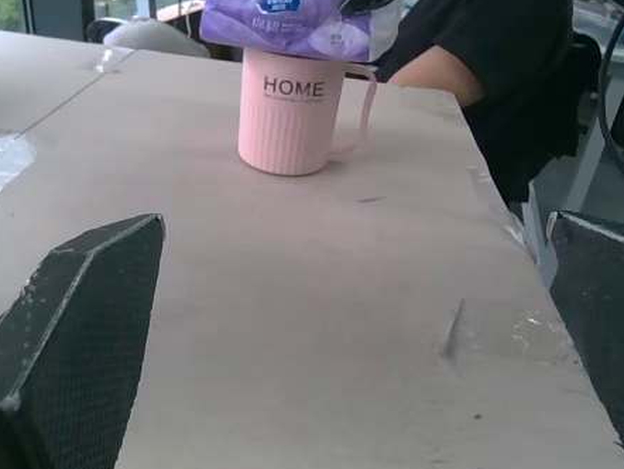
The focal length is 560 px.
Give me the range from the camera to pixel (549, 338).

291 mm

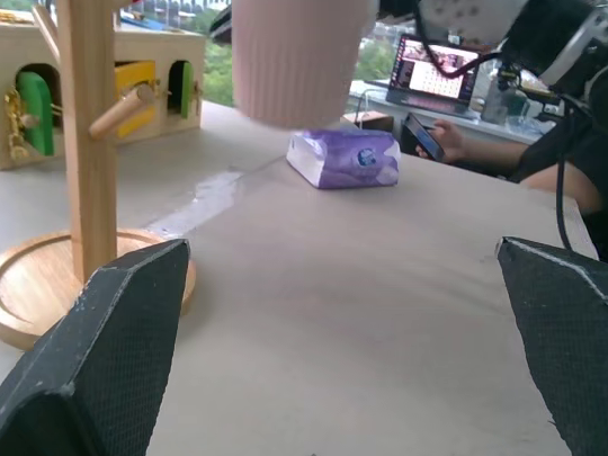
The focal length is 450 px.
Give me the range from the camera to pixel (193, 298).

287 mm

